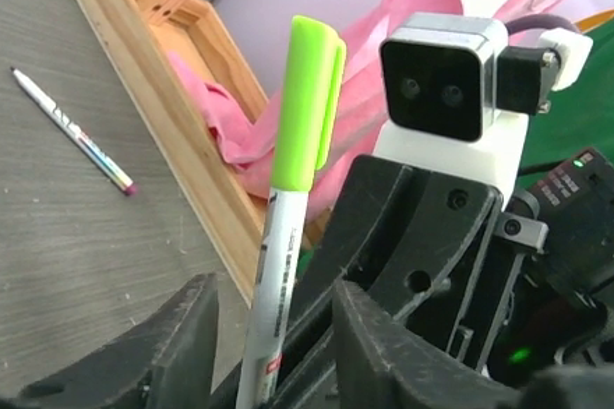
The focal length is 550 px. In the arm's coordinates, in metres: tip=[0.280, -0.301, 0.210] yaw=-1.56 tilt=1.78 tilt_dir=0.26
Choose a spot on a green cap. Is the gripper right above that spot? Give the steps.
Green cap: pixel (316, 53)
Spot straight below the gripper: (272, 289)
Gap right in the picture ≈ -0.039 m, after correcting for the viewing angle (in raw pixels, the point is right of the landing spot)
Gap up in the picture ≈ 0.012 m
Picture right, in the arm's axes = (cos(yaw), sin(yaw)) = (cos(-1.56), sin(-1.56)) = (0.011, -1.000)
Picture up, in the arm's axes = (-sin(yaw), cos(yaw)) = (1.000, 0.011)
Move = gap right × picture right + gap up × picture up = -0.039 × (0.011, -1.000) + 0.012 × (1.000, 0.011) = (0.012, 0.039) m
Goal = tip + move = (0.280, -0.301) + (0.012, 0.039) = (0.292, -0.262) m
Distance to move = √(0.012² + 0.039²) = 0.041 m
Lined up (within 0.02 m)? 0.041 ≥ 0.02, so no
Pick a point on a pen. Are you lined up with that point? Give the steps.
Pen: pixel (24, 81)
Spot straight below the gripper: (272, 289)
Gap right in the picture ≈ -0.102 m
Gap up in the picture ≈ 0.297 m
Picture right, in the arm's axes = (cos(yaw), sin(yaw)) = (cos(-1.56), sin(-1.56)) = (0.011, -1.000)
Picture up, in the arm's axes = (-sin(yaw), cos(yaw)) = (1.000, 0.011)
Move = gap right × picture right + gap up × picture up = -0.102 × (0.011, -1.000) + 0.297 × (1.000, 0.011) = (0.296, 0.105) m
Goal = tip + move = (0.280, -0.301) + (0.296, 0.105) = (0.576, -0.196) m
Distance to move = √(0.296² + 0.105²) = 0.314 m
Lined up (within 0.02 m)? 0.314 ≥ 0.02, so no
